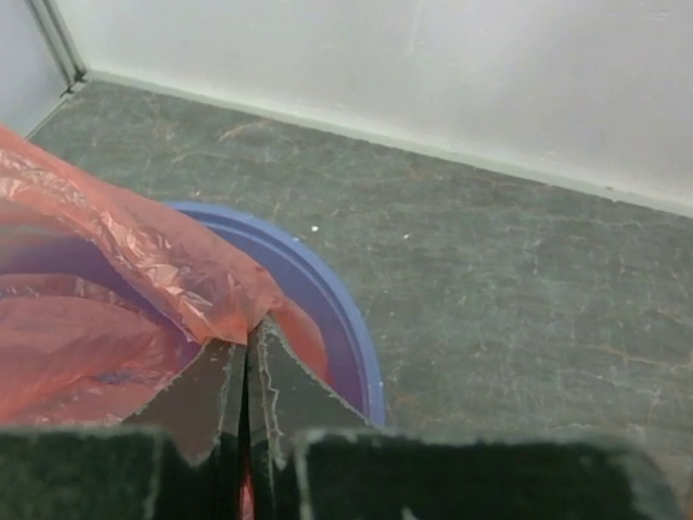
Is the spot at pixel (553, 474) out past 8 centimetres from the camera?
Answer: no
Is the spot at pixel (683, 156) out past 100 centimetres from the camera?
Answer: no
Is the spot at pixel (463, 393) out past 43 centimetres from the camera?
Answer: yes
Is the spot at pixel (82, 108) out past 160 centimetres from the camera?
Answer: no
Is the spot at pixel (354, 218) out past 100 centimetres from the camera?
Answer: no
